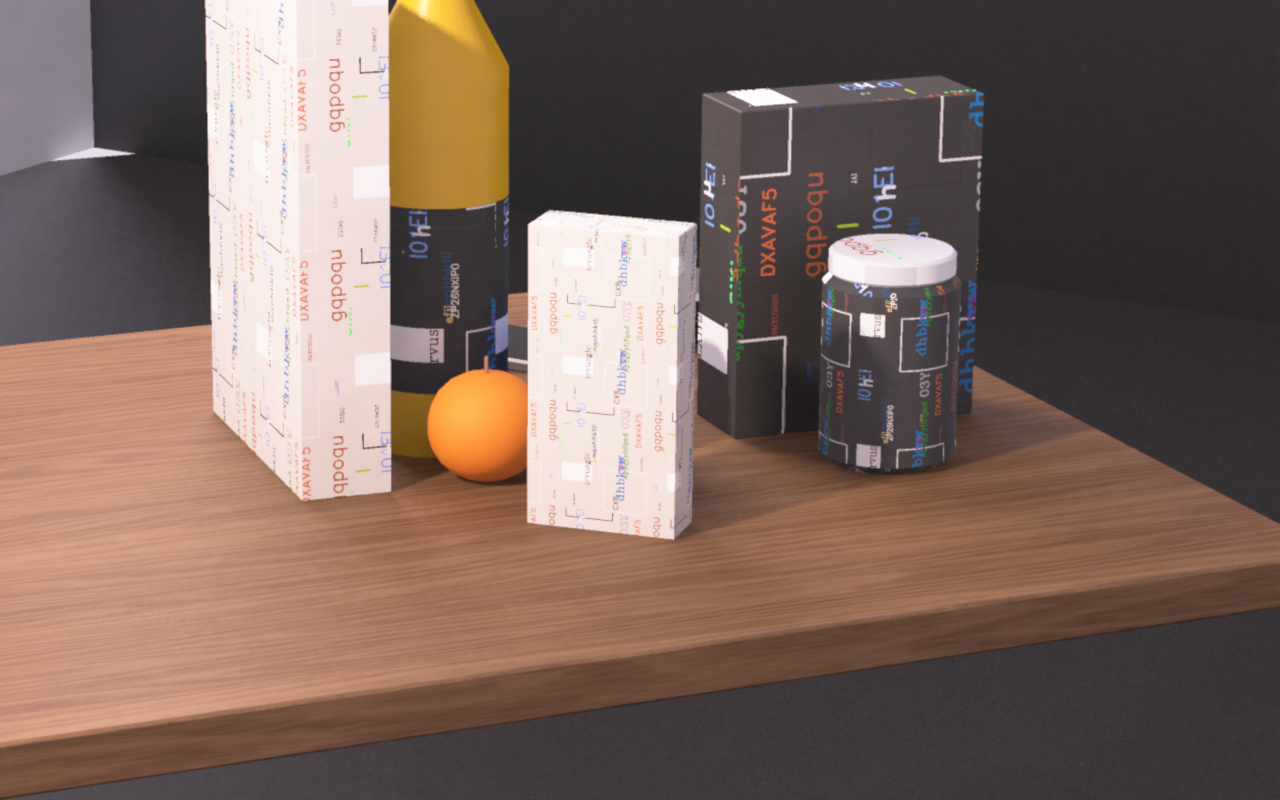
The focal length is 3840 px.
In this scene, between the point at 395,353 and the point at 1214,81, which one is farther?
the point at 1214,81

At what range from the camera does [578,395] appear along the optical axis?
2.18m

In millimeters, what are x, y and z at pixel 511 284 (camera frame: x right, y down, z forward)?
(-205, -184, 6124)

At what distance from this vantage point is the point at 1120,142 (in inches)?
236.56

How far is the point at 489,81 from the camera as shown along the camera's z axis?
2284 millimetres

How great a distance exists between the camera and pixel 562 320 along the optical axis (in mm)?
2172

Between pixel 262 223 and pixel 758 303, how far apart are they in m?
0.31

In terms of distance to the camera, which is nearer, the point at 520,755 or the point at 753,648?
the point at 753,648

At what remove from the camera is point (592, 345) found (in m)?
2.17

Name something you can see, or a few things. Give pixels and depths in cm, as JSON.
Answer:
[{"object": "jar", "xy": [889, 354], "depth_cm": 228.5}]

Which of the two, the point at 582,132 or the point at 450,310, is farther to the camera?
the point at 582,132

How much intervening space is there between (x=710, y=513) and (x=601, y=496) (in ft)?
0.25

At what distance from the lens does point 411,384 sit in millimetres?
2323

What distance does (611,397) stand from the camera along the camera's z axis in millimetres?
2175

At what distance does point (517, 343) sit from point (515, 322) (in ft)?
0.28

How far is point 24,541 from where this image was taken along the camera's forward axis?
7.122ft

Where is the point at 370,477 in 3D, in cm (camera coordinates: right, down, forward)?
(-15.8, 4.6, 225.8)

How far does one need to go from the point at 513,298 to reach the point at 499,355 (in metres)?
0.36
